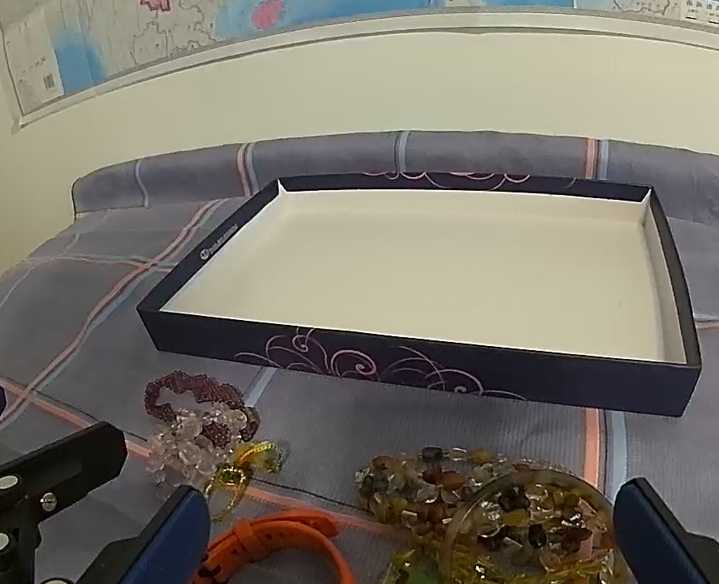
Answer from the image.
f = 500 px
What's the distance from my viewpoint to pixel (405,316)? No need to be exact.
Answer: 27 centimetres
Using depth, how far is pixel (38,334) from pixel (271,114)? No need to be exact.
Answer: 30 centimetres
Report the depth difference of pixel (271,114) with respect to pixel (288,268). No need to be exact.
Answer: 14 centimetres
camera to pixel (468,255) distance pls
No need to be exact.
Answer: 31 centimetres
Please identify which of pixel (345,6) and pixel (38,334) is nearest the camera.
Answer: pixel (38,334)
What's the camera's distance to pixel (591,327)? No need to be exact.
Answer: 24 centimetres
